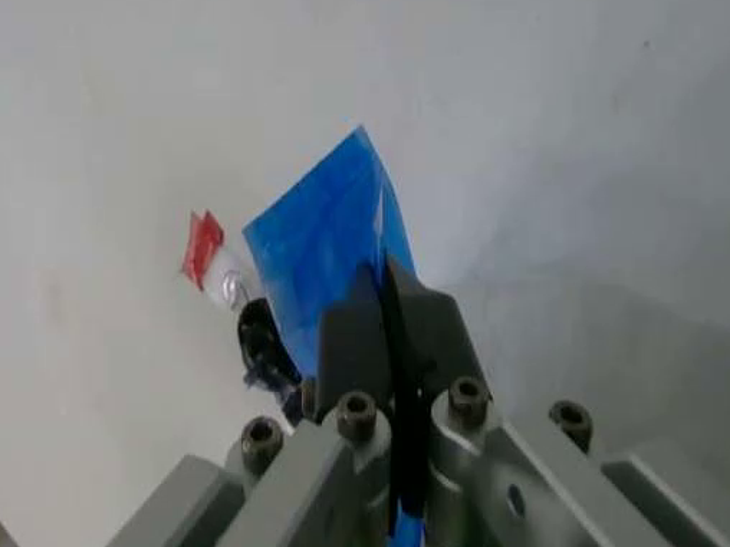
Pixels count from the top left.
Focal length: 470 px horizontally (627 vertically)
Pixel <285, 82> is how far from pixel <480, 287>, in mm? 162mm
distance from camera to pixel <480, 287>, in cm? 29cm
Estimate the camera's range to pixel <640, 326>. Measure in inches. 10in
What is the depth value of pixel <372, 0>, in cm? 27cm
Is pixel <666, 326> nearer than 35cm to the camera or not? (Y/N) Y
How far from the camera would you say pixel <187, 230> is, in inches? 15in
